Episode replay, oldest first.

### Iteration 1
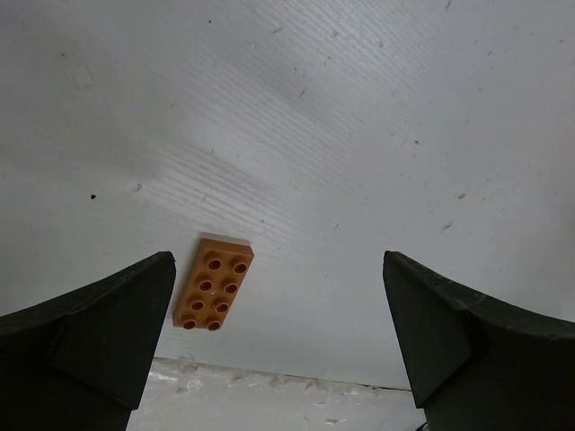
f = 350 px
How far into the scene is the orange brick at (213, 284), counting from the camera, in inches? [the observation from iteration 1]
8.1 inches

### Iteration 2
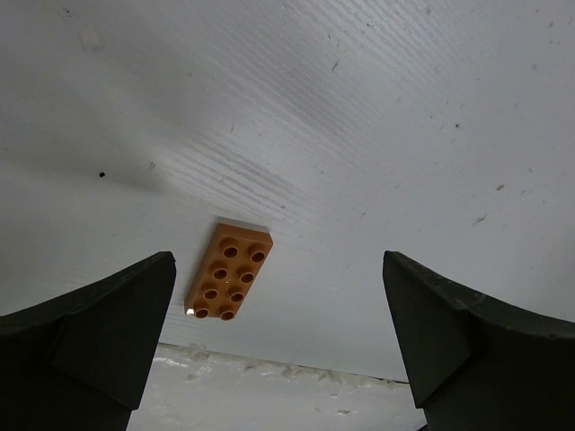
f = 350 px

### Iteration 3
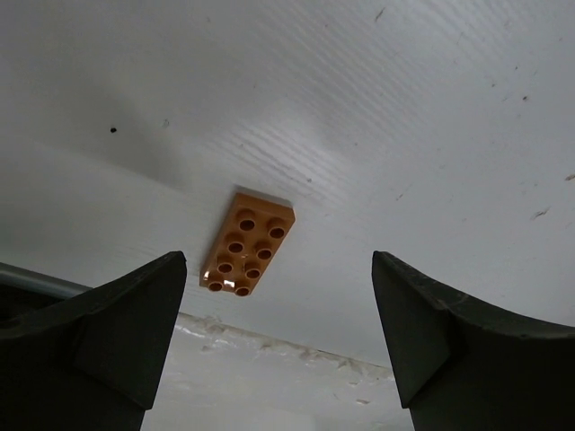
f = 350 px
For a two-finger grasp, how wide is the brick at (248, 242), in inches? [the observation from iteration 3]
1.2 inches
